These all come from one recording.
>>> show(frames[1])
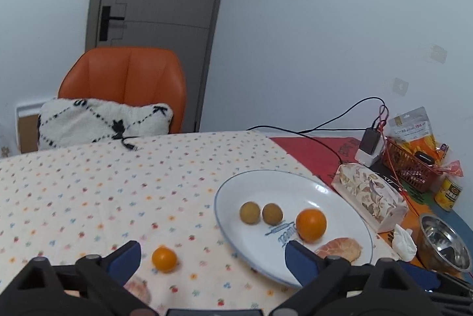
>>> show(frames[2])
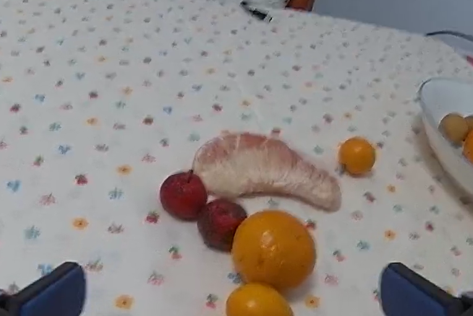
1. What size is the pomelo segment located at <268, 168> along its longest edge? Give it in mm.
88mm
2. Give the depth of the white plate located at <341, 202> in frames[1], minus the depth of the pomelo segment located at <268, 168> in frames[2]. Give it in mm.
57mm
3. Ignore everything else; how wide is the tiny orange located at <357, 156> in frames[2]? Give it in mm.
27mm
